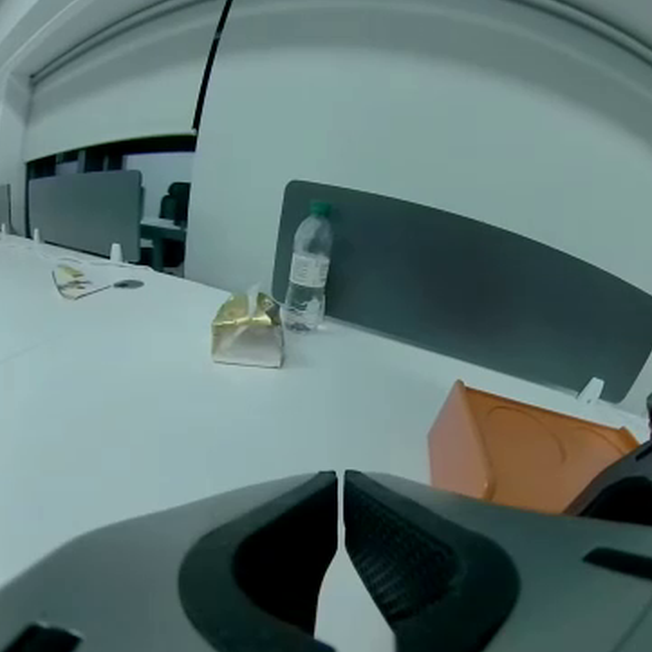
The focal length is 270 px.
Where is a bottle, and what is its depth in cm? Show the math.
Location: (315, 233)
Edge pixels: (301, 330), (316, 201)
Size in the image = sqrt((316 - 301)**2 + (330 - 201)**2) = 130 px
Physical size ~ 21.4 cm
Depth = focal length * physical size / size in the image = 270 * 21.4 / 130 = 44.4 cm
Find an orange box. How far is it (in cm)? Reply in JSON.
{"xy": [495, 448], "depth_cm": 19.4}
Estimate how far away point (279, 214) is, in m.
0.745
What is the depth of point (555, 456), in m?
0.197
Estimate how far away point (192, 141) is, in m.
0.825
